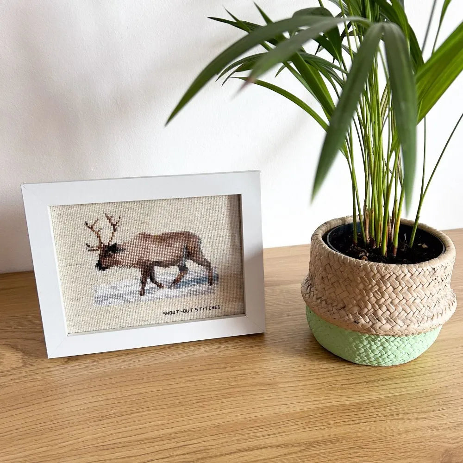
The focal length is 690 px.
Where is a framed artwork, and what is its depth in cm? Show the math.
Position in the image: (146, 259)
Edges: (34, 267), (260, 252)
Size in the image = √((260 - 34)² + (267 - 252)²) = 226 px
Real size ≈ 21.3 cm
Distance = focal length · real size / size in the image = 690 · 21.3 / 226 = 65.0 cm
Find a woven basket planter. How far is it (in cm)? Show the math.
Position in the image: (377, 301)
Edges: (302, 296), (455, 307)
Size in the image = √((455 - 302)² + (307 - 296)²) = 153 px
Real size ≈ 13.3 cm
Distance = focal length · real size / size in the image = 690 · 13.3 / 153 = 60.0 cm
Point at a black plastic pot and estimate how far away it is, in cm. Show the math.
Position in the image: (402, 235)
Edges: (326, 233), (441, 240)
Size in the image = √((441 - 326)² + (240 - 233)²) = 115 px
Real size ≈ 11.0 cm
Distance = focal length · real size / size in the image = 690 · 11.0 / 115 = 66.0 cm
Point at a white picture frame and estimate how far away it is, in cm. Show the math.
Position in the image: (134, 193)
Edges: (34, 265), (262, 250)
Size in the image = √((262 - 34)² + (265 - 250)²) = 228 px
Real size ≈ 21.3 cm
Distance = focal length · real size / size in the image = 690 · 21.3 / 228 = 64.5 cm
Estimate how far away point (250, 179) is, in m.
0.647
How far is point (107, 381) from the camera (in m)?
0.619
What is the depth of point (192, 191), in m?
0.644
